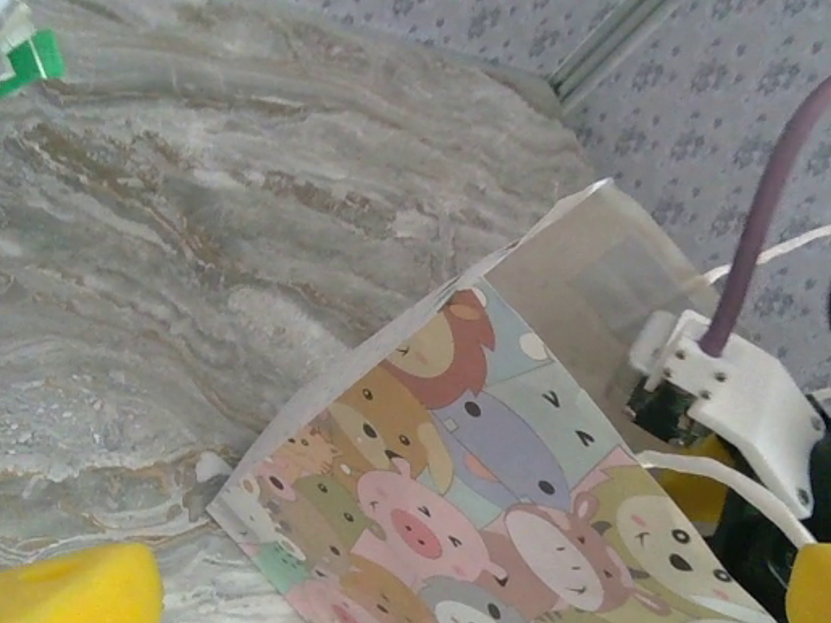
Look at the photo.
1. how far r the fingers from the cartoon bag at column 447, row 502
approximately 153 mm
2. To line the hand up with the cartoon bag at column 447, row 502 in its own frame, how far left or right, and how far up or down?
9 mm to the left, 89 mm down
